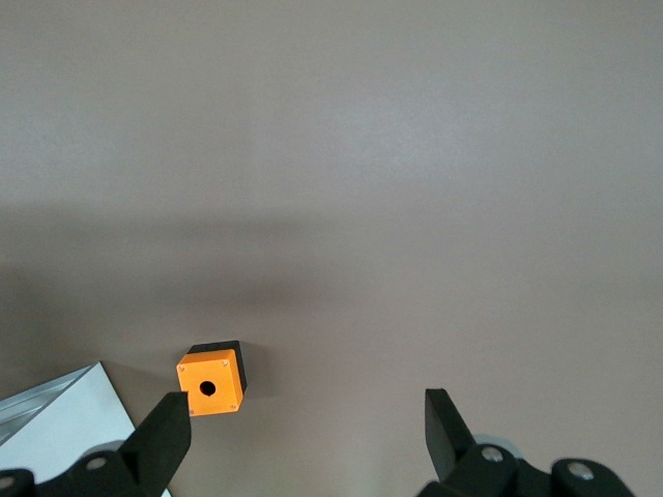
1. To pick up the orange box near (210, 372), how wide is it across?
It's about 3.6 inches across.
2. How much distance separates the camera from the orange box near (210, 372)?
Roughly 21.1 inches.
